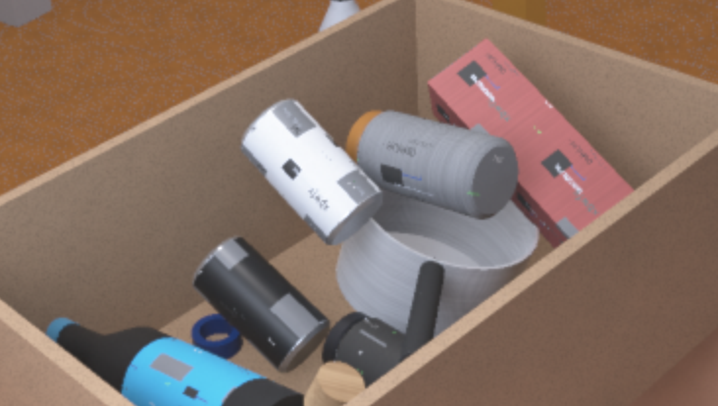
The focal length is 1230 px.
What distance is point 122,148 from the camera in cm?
107.0

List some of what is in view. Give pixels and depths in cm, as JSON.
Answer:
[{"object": "can", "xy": [259, 304], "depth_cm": 109.7}, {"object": "bottle", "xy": [193, 395], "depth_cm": 89.2}]

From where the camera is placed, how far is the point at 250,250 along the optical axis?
1127 mm

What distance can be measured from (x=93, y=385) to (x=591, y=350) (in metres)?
0.402

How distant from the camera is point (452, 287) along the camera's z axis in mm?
1081

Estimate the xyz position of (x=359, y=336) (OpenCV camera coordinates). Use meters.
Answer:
(0.000, 0.116, 1.072)

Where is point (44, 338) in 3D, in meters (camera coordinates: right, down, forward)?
(-0.222, 0.096, 0.853)

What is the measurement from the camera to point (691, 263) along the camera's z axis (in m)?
1.066

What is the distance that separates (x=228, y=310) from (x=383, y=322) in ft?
0.461

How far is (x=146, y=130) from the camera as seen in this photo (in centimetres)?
108.3

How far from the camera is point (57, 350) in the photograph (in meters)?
0.842

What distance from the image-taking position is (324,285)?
1237 millimetres

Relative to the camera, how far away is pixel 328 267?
1261 millimetres
